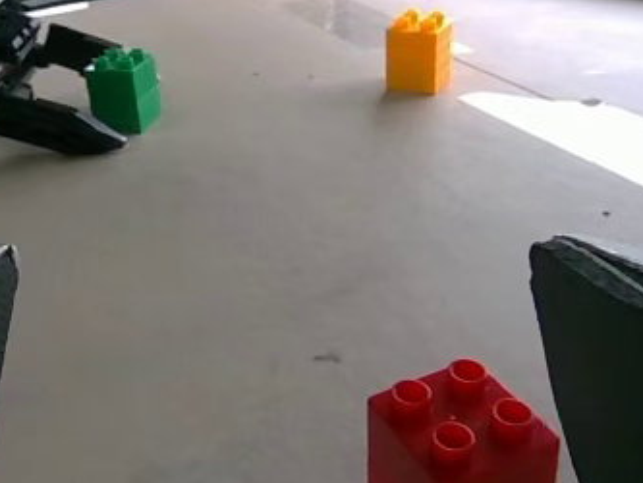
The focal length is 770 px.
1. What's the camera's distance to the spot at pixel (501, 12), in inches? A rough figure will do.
23
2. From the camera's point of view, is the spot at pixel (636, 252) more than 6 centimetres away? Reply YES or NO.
YES.
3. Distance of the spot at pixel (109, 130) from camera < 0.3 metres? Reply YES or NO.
NO.
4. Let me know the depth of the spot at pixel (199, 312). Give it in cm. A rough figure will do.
28
